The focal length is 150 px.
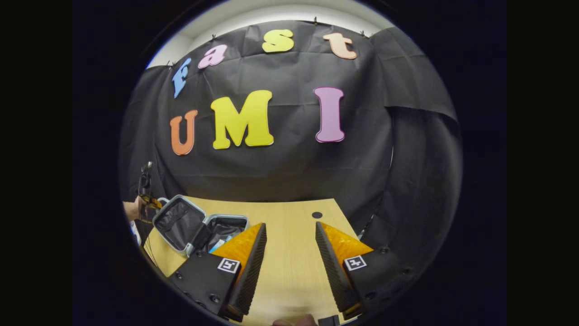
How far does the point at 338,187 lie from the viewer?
34.95 inches

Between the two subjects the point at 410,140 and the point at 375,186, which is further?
the point at 375,186

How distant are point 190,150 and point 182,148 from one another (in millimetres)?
76

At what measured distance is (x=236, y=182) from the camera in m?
0.868

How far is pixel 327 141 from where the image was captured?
764 millimetres

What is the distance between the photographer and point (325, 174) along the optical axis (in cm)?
85.2

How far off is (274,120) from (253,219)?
1.986 ft

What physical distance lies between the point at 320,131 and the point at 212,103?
25.45 inches

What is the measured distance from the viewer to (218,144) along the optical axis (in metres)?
0.776

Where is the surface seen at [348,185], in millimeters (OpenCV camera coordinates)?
(382, 63, 885)

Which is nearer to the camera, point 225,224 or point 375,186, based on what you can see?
point 225,224

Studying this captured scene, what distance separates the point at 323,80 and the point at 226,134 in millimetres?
641

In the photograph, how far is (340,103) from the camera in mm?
689

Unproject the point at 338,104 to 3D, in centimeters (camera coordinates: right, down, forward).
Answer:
(27.3, -44.4, 68.6)

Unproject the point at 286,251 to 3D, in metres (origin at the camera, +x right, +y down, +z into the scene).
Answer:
(-0.006, 0.344, 0.532)

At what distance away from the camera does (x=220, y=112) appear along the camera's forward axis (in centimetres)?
70.9

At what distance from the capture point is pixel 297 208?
0.840 m

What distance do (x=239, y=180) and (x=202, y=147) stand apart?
0.332m

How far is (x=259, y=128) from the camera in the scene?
0.751 metres

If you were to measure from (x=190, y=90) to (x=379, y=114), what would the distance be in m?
1.206
